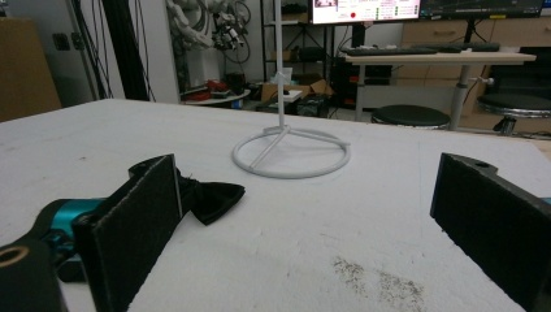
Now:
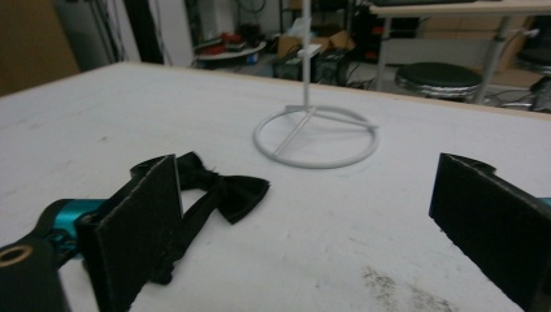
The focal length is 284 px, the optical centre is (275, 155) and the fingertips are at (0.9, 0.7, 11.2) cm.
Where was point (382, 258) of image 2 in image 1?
[352, 249]
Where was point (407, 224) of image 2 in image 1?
[376, 220]
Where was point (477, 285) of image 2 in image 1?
[440, 267]
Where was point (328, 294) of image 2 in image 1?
[298, 281]
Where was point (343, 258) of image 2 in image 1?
[314, 250]
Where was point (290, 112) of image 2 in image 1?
[268, 134]
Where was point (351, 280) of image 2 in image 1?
[321, 268]
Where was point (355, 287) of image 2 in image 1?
[325, 274]
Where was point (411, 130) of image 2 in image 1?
[380, 147]
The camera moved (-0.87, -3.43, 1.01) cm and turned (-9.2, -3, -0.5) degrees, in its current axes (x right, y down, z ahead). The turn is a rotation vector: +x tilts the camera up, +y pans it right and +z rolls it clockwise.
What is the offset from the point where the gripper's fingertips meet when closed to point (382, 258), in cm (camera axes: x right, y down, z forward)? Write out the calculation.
Match in image 1: (352, 249)
Lens distortion: small
Corrected for the turn = (352, 249) rotated by (9.2, 3, 0.5) degrees = (364, 202)
Parallax in y = 202 − 258 = -56 px
Pixels from centre = 202 − 155 = 47 px
Depth = (focal length × move down − pixels from centre × move ahead) ÷ parallax = (284 × (-3.43) − 47 × 1.01) ÷ (-56) = (-974.12 − 47.47) ÷ (-56) = -1021.59 ÷ (-56) = 18.2 cm
Right of the camera = (x − centre x) × depth ÷ focal length = (382 − 275) × 18.2 ÷ 284 = 6.9 cm
Down from the camera = (y − centre y) × depth ÷ focal length = (258 − 155) × 18.2 ÷ 284 = 6.6 cm
From the fingertips = (right, down, depth) − fingertips = (6.9, 6.6, 18.2) − (0.9, 0.7, 11.2) = (6.0, 5.9, 7.0) cm
Between the fingers? no
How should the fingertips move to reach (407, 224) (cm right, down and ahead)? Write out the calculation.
Match in image 1: (376, 220)
Lens distortion: small
Corrected for the turn = (376, 220) rotated by (9.2, 3, 0.5) degrees = (390, 175)
Parallax in y = 175 − 224 = -49 px
Pixels from centre = 175 − 155 = 20 px
Depth = (focal length × move down − pixels from centre × move ahead) ÷ parallax = (284 × (-3.43) − 20 × 1.01) ÷ (-49) = (-974.12 − 20.2) ÷ (-49) = -994.32 ÷ (-49) = 20.3 cm
Right of the camera = (x − centre x) × depth ÷ focal length = (407 − 275) × 20.3 ÷ 284 = 9.4 cm
Down from the camera = (y − centre y) × depth ÷ focal length = (224 − 155) × 20.3 ÷ 284 = 4.9 cm
From the fingertips = (right, down, depth) − fingertips = (9.4, 4.9, 20.3) − (0.9, 0.7, 11.2) = (8.5, 4.2, 9.1) cm
Between the fingers? no
